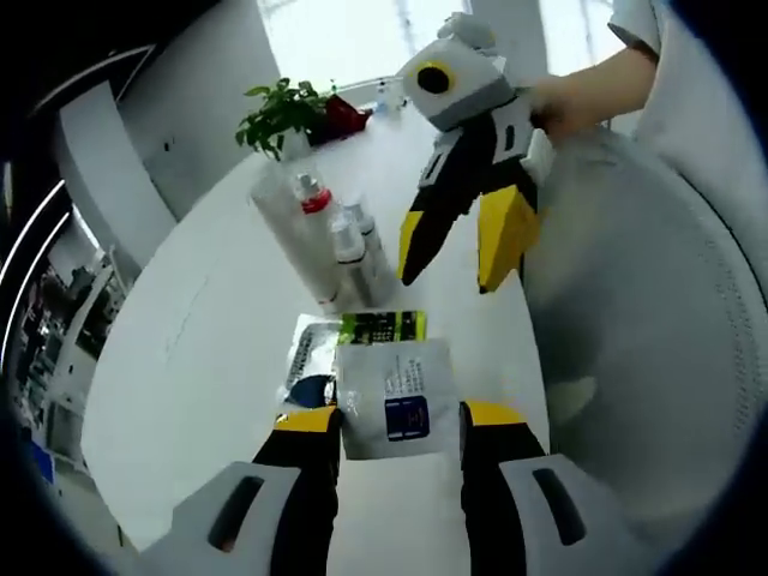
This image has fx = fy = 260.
Operator: Switching sharp focus from the potted plant to the bottle seen at (353,258), should the focus distance move nearer or farther?
Robot: nearer
Operator: Ranking the objects by how close they appear to the image's bottom edge, closest first, does the bottle seen at (353,258) rank above the potted plant?
Robot: yes
Operator: Scanning the photo bottom row first and moving up, which gets encountered earlier, the bottle seen at (353,258) or the potted plant?
Robot: the bottle
